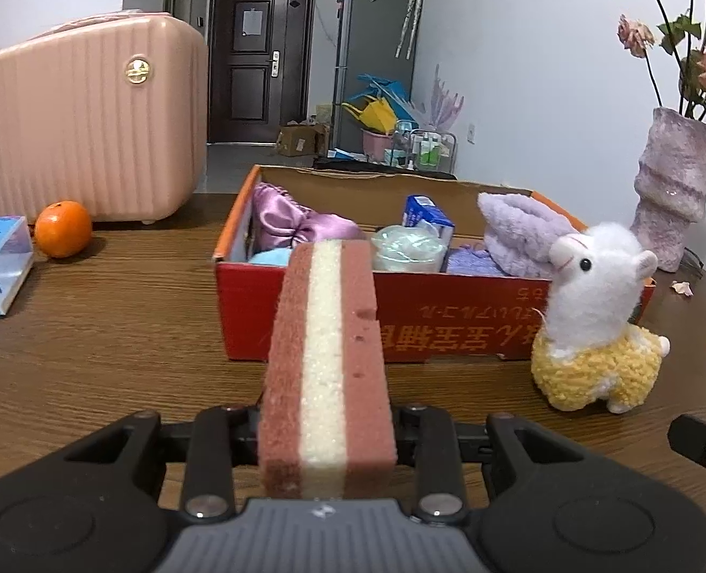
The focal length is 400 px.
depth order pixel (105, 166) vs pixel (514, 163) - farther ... pixel (514, 163)
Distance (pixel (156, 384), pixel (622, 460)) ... 300 mm
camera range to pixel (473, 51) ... 1663 mm
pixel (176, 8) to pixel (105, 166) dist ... 3892 mm
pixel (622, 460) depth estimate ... 197 mm
